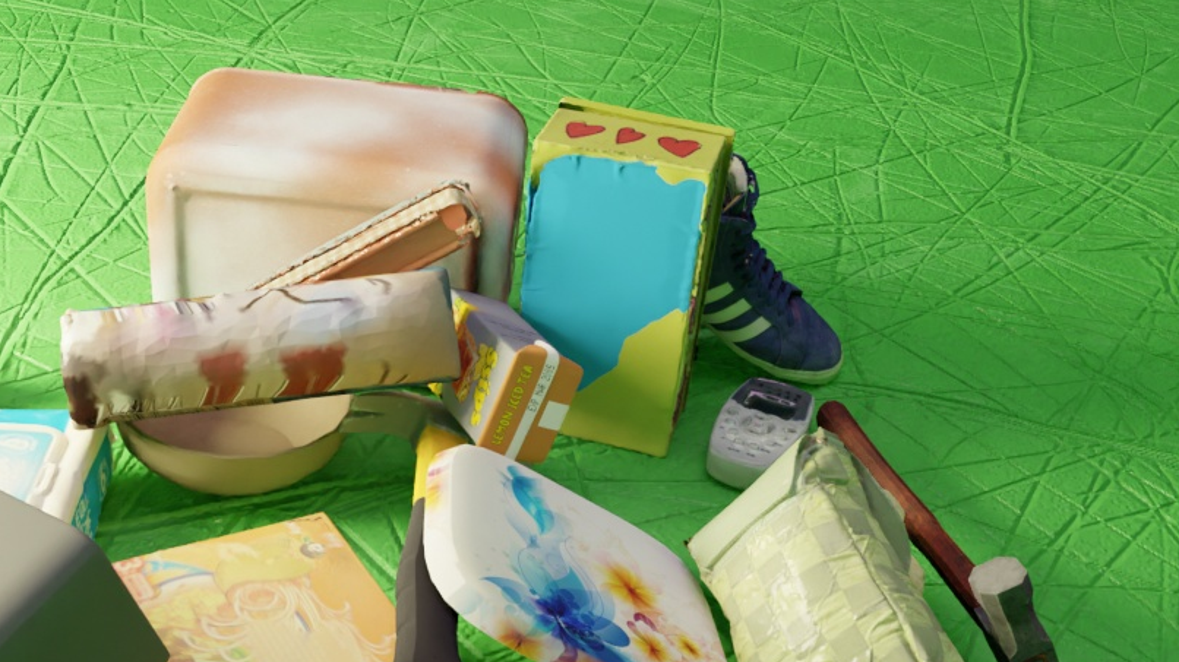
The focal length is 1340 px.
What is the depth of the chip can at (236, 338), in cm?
79.8
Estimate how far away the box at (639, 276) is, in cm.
90.0
